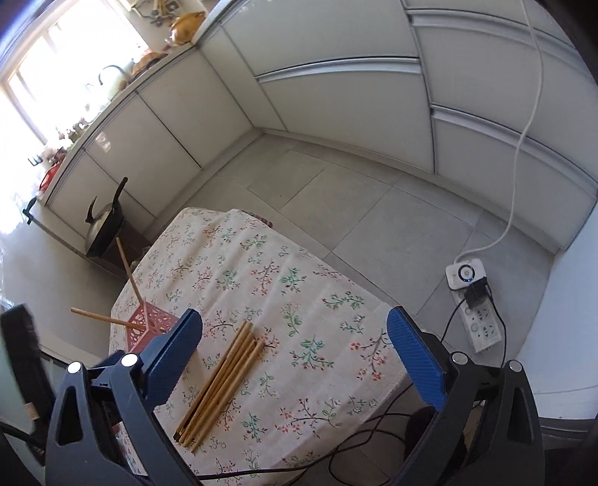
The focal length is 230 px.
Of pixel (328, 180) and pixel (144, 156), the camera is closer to pixel (328, 180).
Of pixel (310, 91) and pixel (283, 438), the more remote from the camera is pixel (310, 91).
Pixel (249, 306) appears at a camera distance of 34.1 cm.
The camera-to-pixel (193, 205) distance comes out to 123.3 cm.
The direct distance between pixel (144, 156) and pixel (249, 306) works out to 113.9 cm.
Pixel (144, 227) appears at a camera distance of 117.8 cm.
